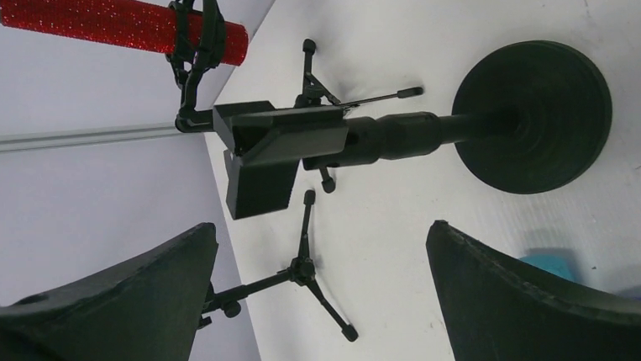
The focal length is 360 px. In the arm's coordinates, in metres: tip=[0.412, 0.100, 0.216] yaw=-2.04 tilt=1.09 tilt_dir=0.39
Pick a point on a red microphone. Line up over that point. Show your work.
Red microphone: at (44, 5)
Spot straight below the gripper: (543, 168)
Offset right in the picture ~ -0.230 m
Offset up in the picture ~ 0.112 m
Picture right, in the arm's axes = (cos(yaw), sin(yaw)) = (cos(-2.04), sin(-2.04)) = (-0.452, -0.892)
Picture up, in the arm's axes = (-sin(yaw), cos(yaw)) = (0.892, -0.452)
Move = offset right * picture right + offset up * picture up = -0.230 * (-0.452, -0.892) + 0.112 * (0.892, -0.452) = (0.204, 0.155) m
Target = tip + move = (0.412, 0.100) + (0.204, 0.155) = (0.616, 0.255) m
Length of the move = sqrt(0.204**2 + 0.155**2) = 0.256 m
Lined up already (within 0.02 m)? 0.256 >= 0.02, so no
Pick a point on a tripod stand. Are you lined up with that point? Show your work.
Tripod stand: at (299, 273)
Spot straight below the gripper: (543, 168)
Offset right in the picture ~ -0.302 m
Offset up in the picture ~ -0.209 m
Picture right, in the arm's axes = (cos(yaw), sin(yaw)) = (cos(-2.04), sin(-2.04)) = (-0.452, -0.892)
Picture up, in the arm's axes = (-sin(yaw), cos(yaw)) = (0.892, -0.452)
Move = offset right * picture right + offset up * picture up = -0.302 * (-0.452, -0.892) + (-0.209) * (0.892, -0.452) = (-0.050, 0.364) m
Target = tip + move = (0.412, 0.100) + (-0.050, 0.364) = (0.362, 0.464) m
Length of the move = sqrt((-0.050)**2 + 0.364**2) = 0.367 m
Lined up (within 0.02 m)? 0.367 >= 0.02, so no
